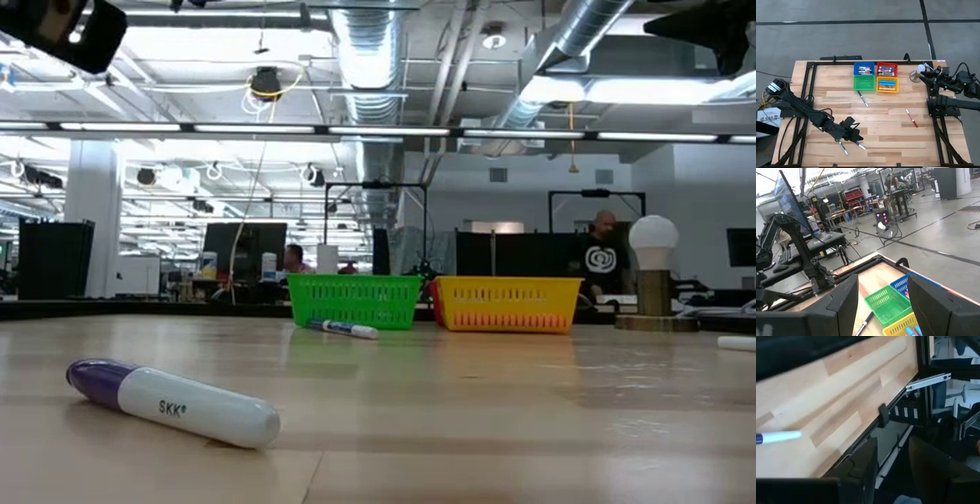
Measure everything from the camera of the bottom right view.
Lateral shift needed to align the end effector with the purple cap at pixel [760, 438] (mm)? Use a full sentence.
Relative to the jaws, the side-to-side position of the purple cap at pixel [760, 438] is 146 millimetres left.
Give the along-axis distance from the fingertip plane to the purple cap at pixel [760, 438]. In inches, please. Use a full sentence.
To be level with the purple cap at pixel [760, 438], the gripper must still advance 2.8 inches.
